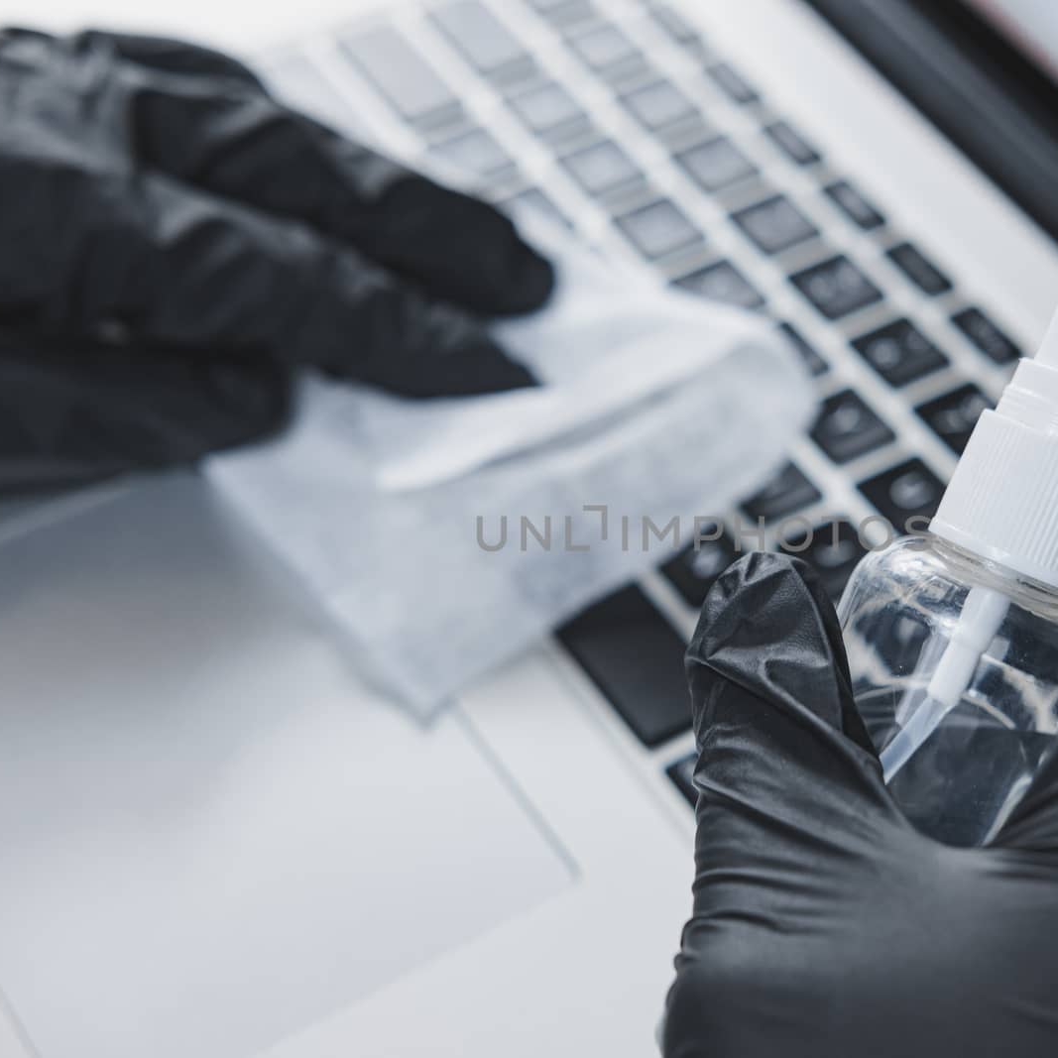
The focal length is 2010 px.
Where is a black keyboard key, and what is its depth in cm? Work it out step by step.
Pixel: (634, 661)
Edges: (597, 603), (676, 733)
Apparent size = √((676 − 597)² + (733 − 603)²) = 152 px
Actual size ≈ 2.6 cm
Depth = focal length × actual size ÷ apparent size = 2010 × 2.6 ÷ 152 = 34.4 cm
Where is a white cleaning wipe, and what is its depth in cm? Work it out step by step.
Pixel: (521, 475)
Edges: (301, 574), (787, 346)
Apparent size = √((787 − 301)² + (574 − 346)²) = 537 px
Actual size ≈ 9.9 cm
Depth = focal length × actual size ÷ apparent size = 2010 × 9.9 ÷ 537 = 37.1 cm
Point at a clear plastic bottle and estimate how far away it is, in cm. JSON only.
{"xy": [1001, 578], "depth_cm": 25.7}
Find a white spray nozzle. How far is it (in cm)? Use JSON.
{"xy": [1055, 444], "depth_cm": 24.6}
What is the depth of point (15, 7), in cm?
48.7
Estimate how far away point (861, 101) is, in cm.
42.3
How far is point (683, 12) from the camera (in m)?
0.443
